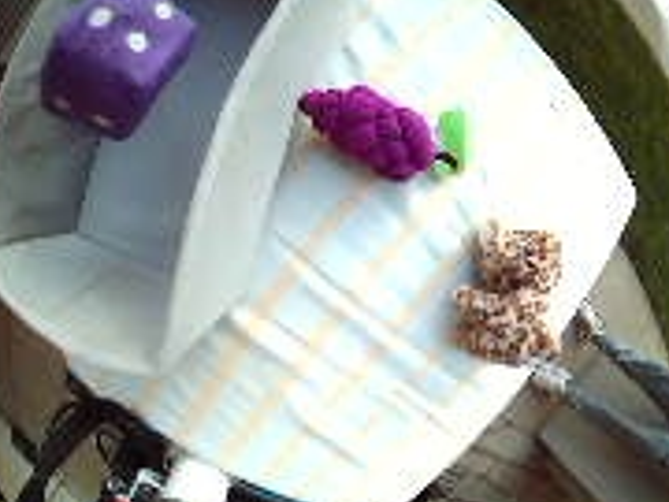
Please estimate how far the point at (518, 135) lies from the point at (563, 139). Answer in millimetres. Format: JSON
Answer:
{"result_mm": 77}
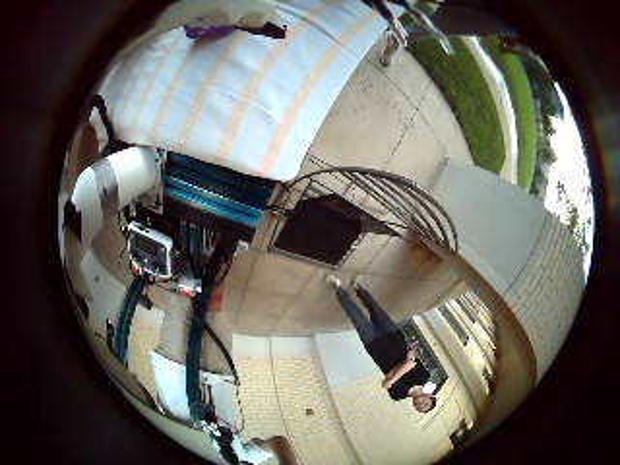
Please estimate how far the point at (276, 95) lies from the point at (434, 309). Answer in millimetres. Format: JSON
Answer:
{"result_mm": 7056}
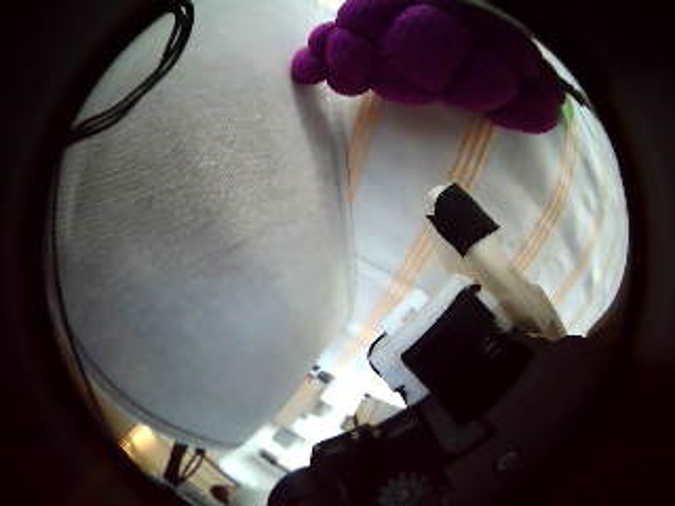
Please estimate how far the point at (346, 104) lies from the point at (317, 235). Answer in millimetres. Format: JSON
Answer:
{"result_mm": 85}
